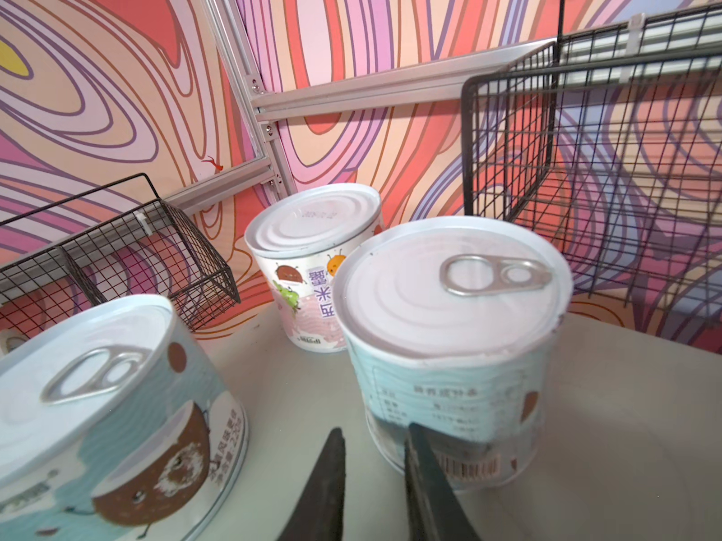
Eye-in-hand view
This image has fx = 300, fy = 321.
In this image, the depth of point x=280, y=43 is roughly 0.430 m.
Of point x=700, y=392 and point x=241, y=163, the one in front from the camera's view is point x=700, y=392.
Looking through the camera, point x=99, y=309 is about 0.133 m away.
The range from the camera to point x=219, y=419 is 0.125 m.
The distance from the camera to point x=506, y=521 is 0.095 m.
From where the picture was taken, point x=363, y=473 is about 0.116 m away.
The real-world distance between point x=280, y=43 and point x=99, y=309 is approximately 0.432 m.
